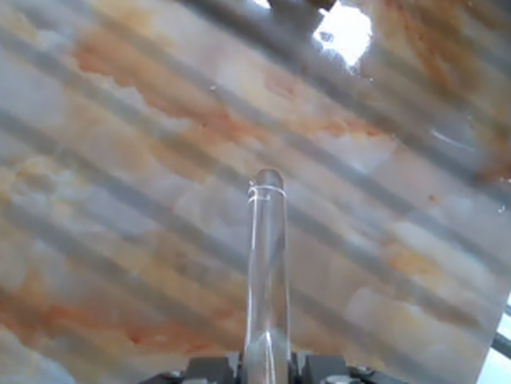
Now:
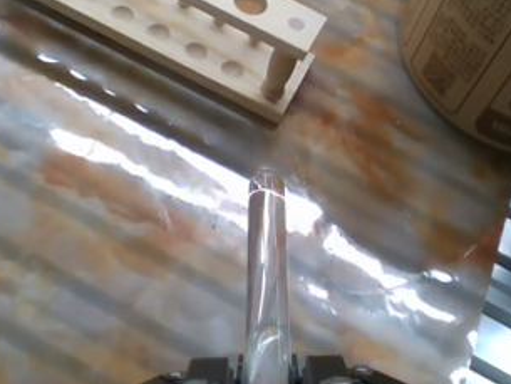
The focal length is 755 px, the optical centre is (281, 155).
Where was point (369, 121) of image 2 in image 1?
[437, 2]
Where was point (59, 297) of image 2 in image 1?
[95, 197]
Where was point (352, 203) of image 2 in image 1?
[409, 101]
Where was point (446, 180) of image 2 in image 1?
out of view
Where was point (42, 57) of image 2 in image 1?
out of view
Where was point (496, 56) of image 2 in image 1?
out of view
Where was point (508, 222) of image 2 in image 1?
out of view
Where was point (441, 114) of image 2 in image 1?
out of view
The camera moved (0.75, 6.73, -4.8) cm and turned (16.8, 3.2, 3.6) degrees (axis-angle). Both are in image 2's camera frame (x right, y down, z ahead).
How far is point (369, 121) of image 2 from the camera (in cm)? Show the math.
Match in image 1: (437, 2)
Lens distortion: small
Without the rotation = (437, 2) rotated by (-16.8, -3.2, -3.6) degrees = (388, 218)
Parallax in y = 218 − 121 = 97 px
Pixels from centre = 218 − 155 = 63 px
Depth = (focal length × move down − pixels from centre × move ahead) ÷ parallax = (755 × 6.73 − 63 × (-4.8)) ÷ 97 = (5081.15 − (-302.4)) ÷ 97 = 5383.55 ÷ 97 = 55.5 cm
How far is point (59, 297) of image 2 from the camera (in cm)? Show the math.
Match in image 1: (95, 197)
Lens distortion: small
Without the rotation = (95, 197) rotated by (-16.8, -3.2, -3.6) degrees = (46, 447)
Parallax in y = 447 − 297 = 150 px
Pixels from centre = 447 − 155 = 292 px
Depth = (focal length × move down − pixels from centre × move ahead) ÷ parallax = (755 × 6.73 − 292 × (-4.8)) ÷ 150 = (5081.15 − (-1401.6)) ÷ 150 = 6482.75 ÷ 150 = 43.2 cm
